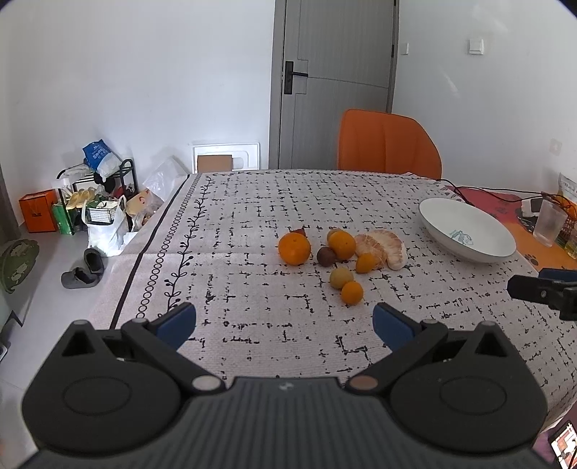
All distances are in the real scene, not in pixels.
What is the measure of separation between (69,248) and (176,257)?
1884 mm

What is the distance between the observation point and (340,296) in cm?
29.0

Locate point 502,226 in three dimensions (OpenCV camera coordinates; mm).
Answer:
(428, -30, 403)

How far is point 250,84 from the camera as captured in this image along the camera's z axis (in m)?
1.54

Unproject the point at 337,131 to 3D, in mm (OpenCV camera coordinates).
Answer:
(359, -777, 1774)

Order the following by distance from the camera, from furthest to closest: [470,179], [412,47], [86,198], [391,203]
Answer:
[86,198] > [412,47] > [470,179] > [391,203]

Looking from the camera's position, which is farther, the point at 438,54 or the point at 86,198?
the point at 86,198

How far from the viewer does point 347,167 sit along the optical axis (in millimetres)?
846

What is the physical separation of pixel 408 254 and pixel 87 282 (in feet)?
5.33

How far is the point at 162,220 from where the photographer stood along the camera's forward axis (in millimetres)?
426

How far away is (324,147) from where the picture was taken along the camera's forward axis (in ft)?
5.98

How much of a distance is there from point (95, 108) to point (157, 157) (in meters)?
0.65

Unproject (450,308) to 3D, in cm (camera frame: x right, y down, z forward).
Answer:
(20.3, 8.3, 28.0)

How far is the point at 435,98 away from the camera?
3.963ft

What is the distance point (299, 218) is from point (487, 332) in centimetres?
37.5

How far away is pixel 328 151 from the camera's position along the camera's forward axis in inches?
72.47

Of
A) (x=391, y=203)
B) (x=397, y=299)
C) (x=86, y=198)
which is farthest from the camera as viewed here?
(x=86, y=198)

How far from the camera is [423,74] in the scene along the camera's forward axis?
1.25 m

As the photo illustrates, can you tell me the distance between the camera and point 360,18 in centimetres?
132.1

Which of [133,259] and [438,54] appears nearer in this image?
[133,259]

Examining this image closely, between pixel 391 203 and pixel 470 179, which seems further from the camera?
pixel 470 179

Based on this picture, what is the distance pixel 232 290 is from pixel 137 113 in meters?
1.81

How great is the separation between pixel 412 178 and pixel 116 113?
1891 mm
